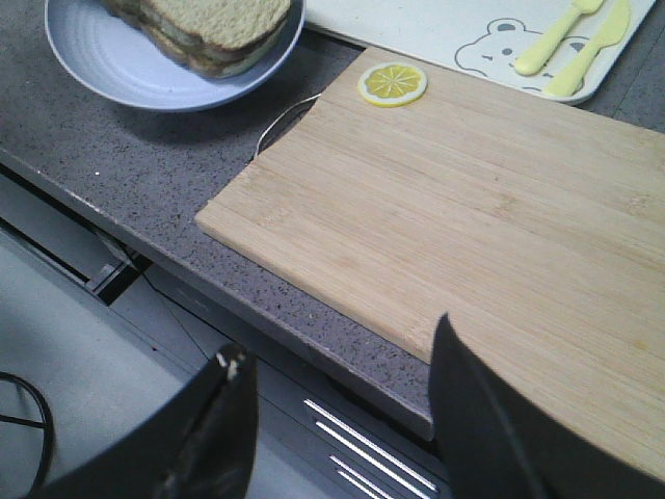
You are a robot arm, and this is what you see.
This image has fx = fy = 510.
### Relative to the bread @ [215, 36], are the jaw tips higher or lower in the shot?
Lower

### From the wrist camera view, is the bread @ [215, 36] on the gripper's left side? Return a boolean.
True

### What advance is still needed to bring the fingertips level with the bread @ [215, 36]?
364 millimeters

